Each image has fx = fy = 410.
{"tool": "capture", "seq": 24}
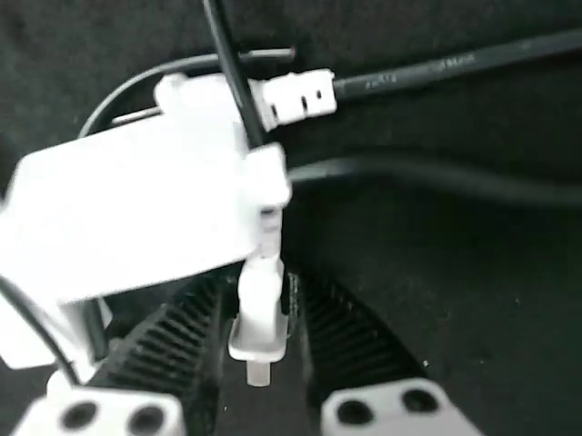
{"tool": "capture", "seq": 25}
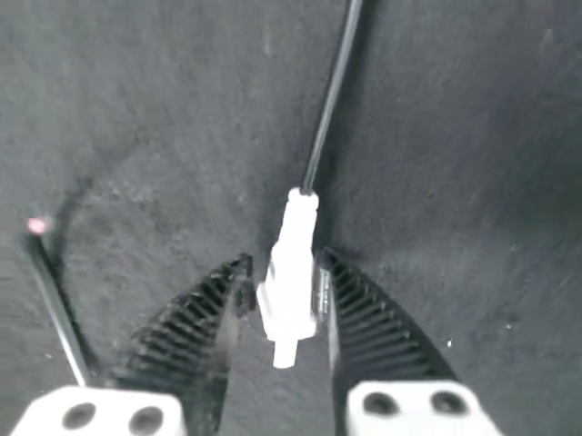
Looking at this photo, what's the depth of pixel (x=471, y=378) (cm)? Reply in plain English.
Pixel (x=471, y=378) has a depth from the camera of 14.5cm.

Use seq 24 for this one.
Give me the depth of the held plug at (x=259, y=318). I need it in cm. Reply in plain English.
Looking through the camera, the held plug at (x=259, y=318) is about 10.7cm away.

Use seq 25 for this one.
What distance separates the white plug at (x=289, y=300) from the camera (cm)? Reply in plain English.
The white plug at (x=289, y=300) lies at roughly 12.1cm from the camera.

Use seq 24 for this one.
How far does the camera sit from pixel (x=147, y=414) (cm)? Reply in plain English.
The image puts pixel (x=147, y=414) at a depth of 7.4cm.

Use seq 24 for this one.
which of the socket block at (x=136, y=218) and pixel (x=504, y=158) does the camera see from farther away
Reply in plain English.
Of the two, the socket block at (x=136, y=218) and pixel (x=504, y=158), the farther is pixel (x=504, y=158).

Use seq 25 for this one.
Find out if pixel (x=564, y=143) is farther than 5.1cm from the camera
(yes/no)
yes

